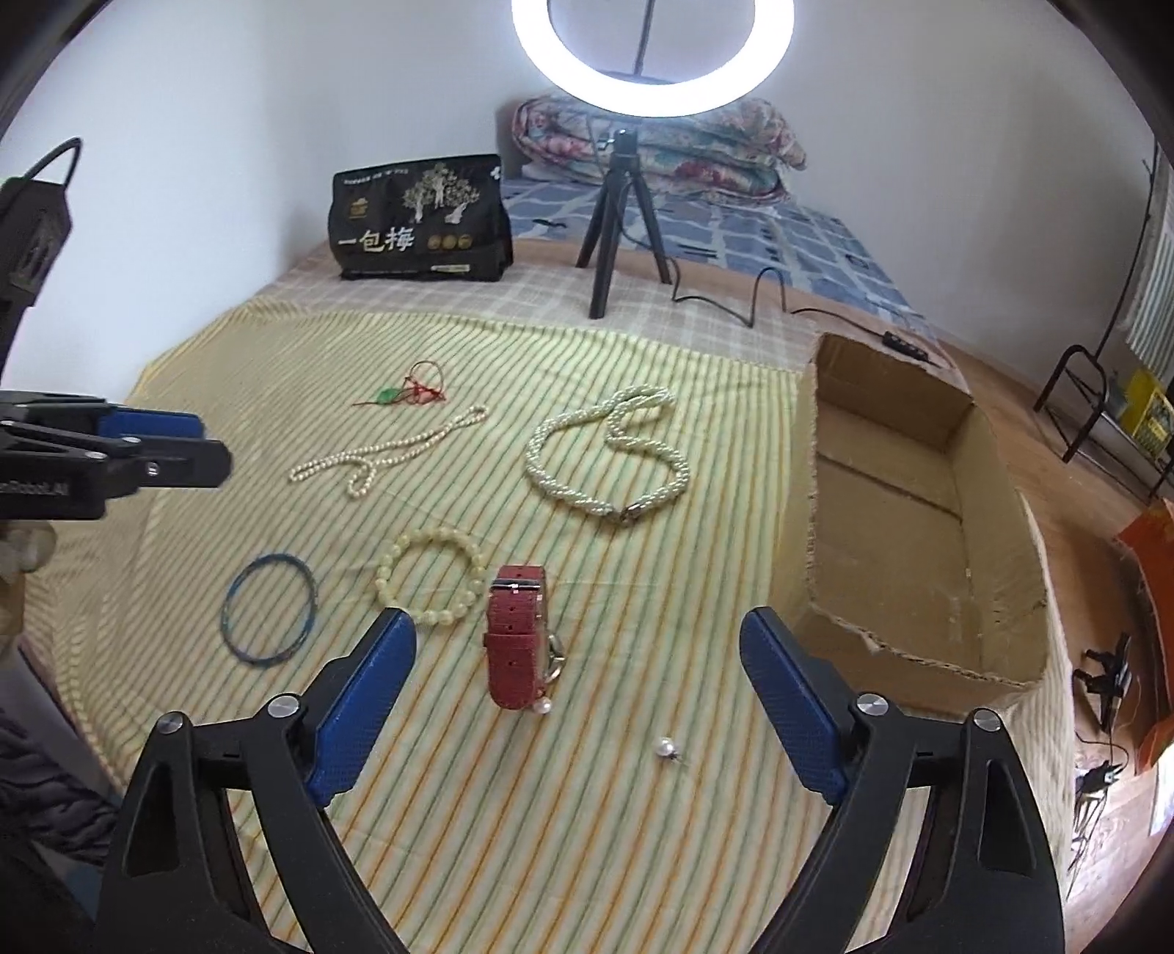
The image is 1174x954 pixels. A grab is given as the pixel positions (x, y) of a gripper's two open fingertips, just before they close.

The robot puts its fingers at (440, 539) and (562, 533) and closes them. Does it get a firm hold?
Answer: No

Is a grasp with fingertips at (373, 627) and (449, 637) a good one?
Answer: No

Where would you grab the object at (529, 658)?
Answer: [[467, 644], [569, 647]]

